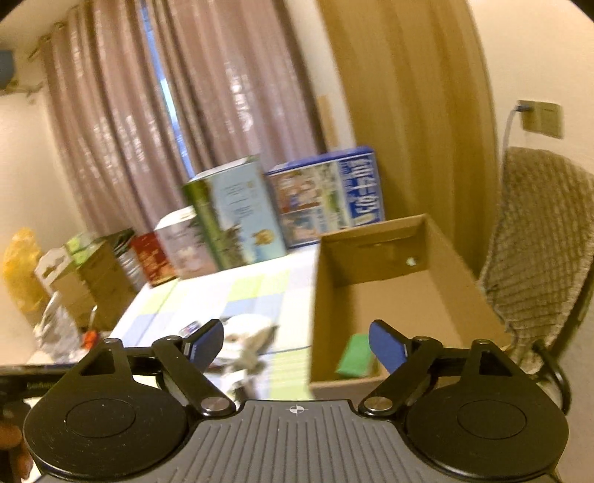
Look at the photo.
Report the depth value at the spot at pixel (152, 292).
78.5cm
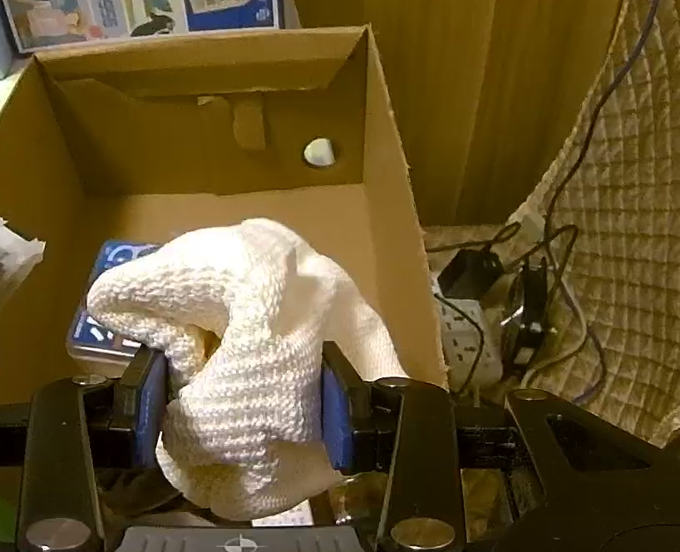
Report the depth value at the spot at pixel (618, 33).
65.9cm
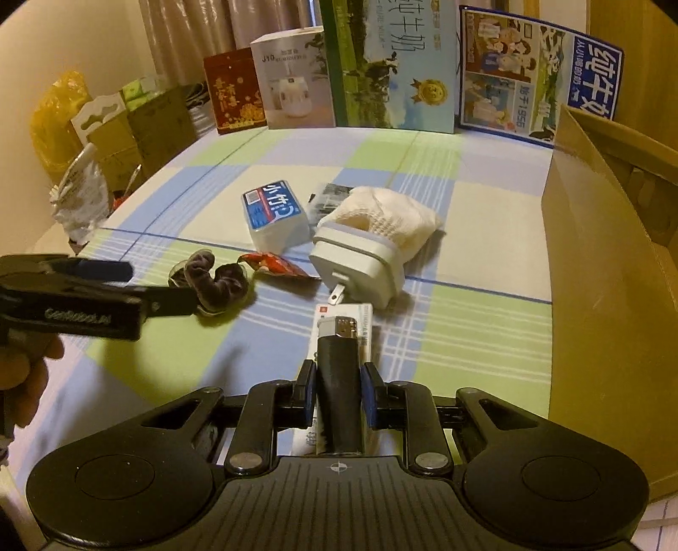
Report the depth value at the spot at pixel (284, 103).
48.7cm
